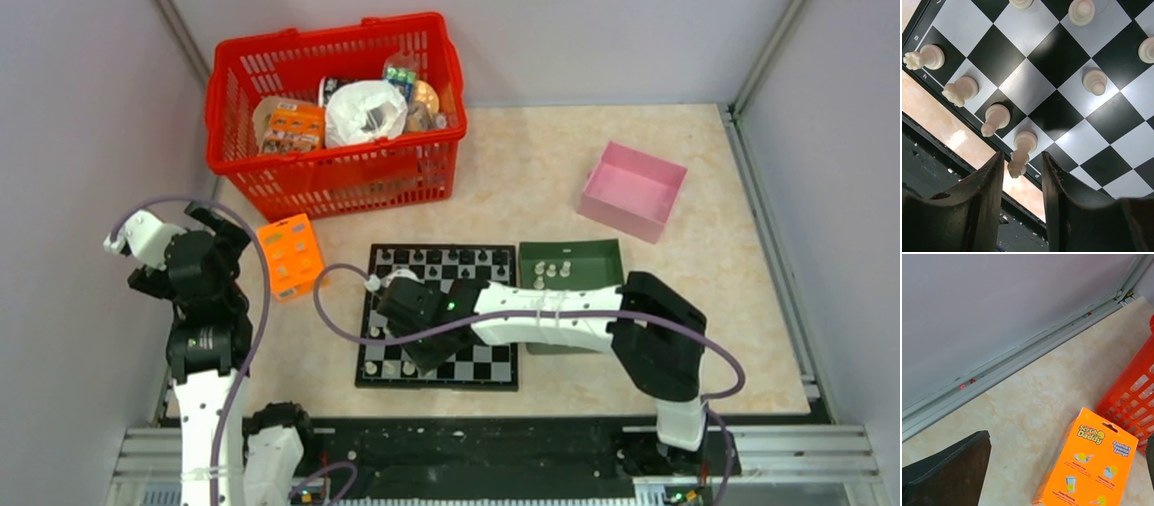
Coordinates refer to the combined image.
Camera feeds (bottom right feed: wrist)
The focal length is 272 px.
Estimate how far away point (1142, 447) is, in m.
0.43
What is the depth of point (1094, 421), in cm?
40.0
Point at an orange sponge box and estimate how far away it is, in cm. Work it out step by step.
Position in the image: (1088, 470)
Edges: (1058, 456), (1124, 489)
Span in the image = √((1124 − 1058)² + (489 − 456)²) = 74 px
Physical span ≈ 10.3 cm
Depth = focal length × physical span ÷ span in the image = 272 × 10.3 ÷ 74 = 37.9 cm
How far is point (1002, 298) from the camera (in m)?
0.37
